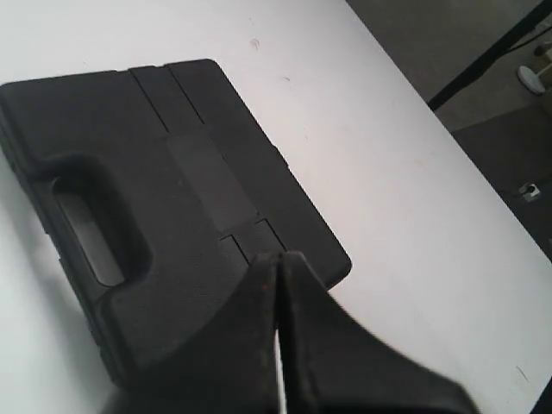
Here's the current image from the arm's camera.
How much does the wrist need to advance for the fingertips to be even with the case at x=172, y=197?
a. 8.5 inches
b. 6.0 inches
a
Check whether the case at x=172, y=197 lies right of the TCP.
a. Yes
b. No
b
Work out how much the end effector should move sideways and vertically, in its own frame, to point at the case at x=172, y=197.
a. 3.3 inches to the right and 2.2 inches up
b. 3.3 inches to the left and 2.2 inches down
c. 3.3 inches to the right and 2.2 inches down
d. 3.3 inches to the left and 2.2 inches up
b
